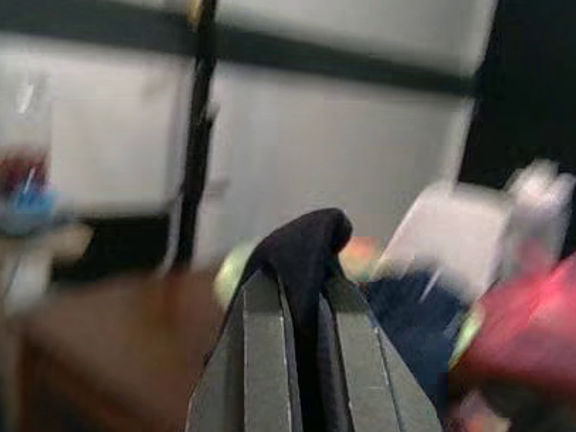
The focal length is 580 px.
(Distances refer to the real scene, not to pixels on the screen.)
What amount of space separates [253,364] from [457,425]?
1.861 feet

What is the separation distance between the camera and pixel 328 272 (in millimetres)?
96

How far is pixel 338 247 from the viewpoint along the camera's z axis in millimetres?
105

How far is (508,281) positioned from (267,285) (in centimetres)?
83.1

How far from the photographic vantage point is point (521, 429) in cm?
57.2

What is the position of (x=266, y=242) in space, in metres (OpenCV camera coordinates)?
(-0.004, 0.005, 0.106)

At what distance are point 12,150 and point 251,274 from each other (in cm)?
97.0

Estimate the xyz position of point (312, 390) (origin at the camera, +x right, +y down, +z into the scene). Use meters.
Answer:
(0.003, 0.025, 0.084)

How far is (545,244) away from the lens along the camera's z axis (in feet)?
2.79

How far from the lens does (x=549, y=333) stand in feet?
2.30

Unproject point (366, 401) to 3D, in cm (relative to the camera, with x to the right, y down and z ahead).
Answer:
(1.0, 2.4, 7.7)

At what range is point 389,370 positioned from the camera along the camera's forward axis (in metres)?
0.08

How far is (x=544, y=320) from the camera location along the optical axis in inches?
27.96

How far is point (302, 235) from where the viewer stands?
0.335 feet

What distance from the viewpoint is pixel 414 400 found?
0.258 feet
